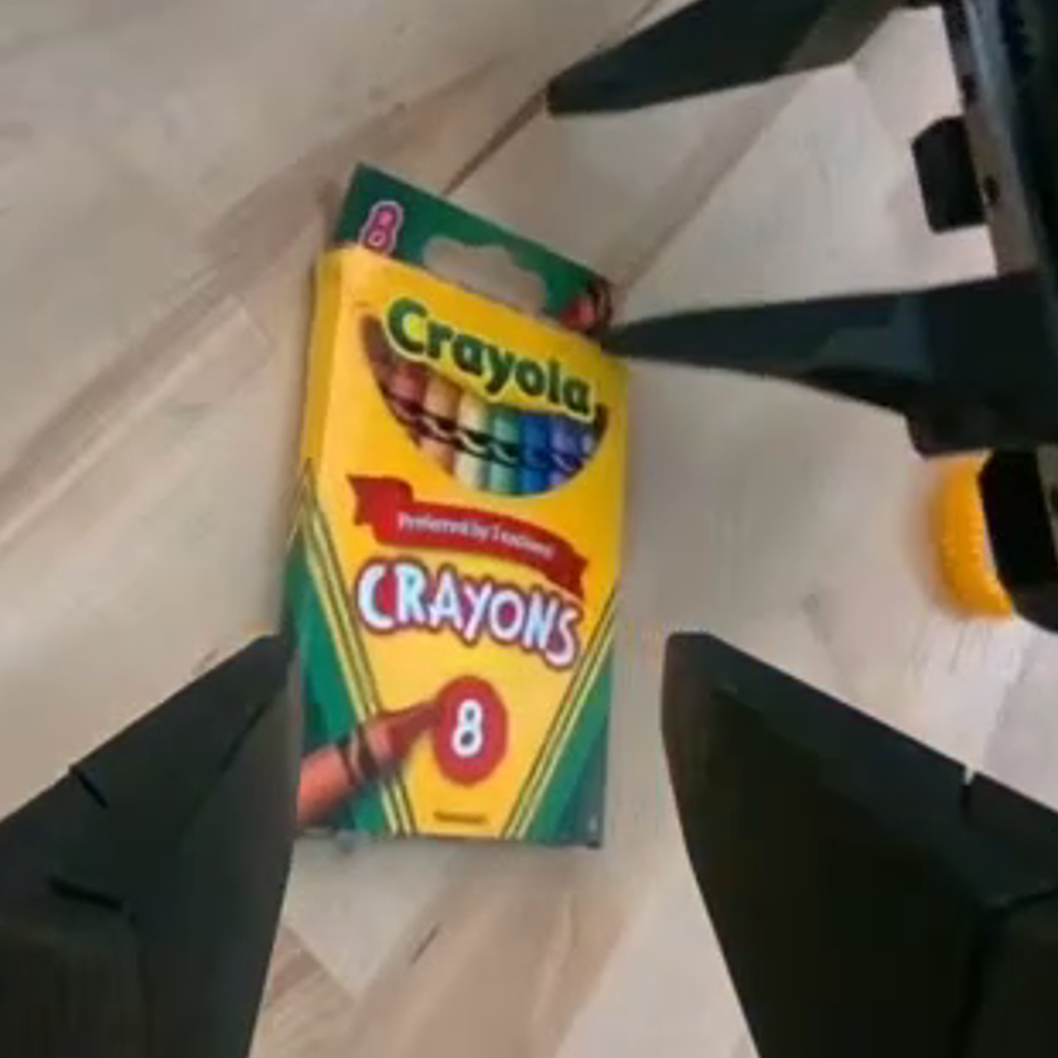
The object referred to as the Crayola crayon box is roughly 114 mm long.
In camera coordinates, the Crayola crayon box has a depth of 197 mm.
